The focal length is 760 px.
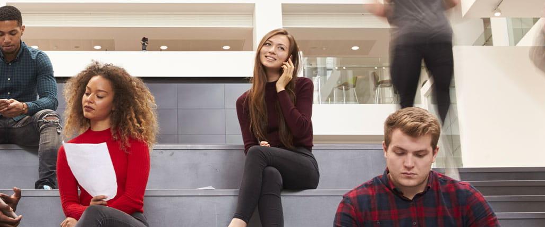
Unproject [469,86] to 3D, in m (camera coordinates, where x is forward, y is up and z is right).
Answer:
(8.78, 0.31, 2.32)

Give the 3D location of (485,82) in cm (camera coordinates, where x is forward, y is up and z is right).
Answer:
(881, 36, 251)

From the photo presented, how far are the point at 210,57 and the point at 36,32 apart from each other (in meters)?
3.28

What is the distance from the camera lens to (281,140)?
3637 millimetres

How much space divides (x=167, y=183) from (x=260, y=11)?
8432 millimetres

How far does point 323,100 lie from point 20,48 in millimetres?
6902

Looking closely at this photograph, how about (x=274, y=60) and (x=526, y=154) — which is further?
(x=526, y=154)

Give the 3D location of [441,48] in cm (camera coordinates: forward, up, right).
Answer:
(338, 29, 76)

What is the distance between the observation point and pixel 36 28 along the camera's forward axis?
43.0ft

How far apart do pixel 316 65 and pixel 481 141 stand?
294 centimetres

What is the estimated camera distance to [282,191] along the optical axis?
3.61m

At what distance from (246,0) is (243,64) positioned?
3.64 ft

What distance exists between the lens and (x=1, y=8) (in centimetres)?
442

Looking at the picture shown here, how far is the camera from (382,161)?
14.6 ft

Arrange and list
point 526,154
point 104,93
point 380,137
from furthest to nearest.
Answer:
point 380,137 > point 526,154 > point 104,93

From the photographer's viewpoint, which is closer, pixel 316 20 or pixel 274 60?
pixel 274 60

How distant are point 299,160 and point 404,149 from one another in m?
1.23

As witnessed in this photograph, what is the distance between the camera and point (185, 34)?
13486 millimetres

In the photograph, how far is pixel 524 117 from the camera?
864 centimetres

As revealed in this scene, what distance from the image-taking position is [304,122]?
361cm

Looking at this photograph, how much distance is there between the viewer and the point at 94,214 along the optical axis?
8.69 feet

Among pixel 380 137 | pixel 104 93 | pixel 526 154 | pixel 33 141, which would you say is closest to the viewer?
pixel 104 93

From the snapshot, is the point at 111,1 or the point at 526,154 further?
the point at 111,1
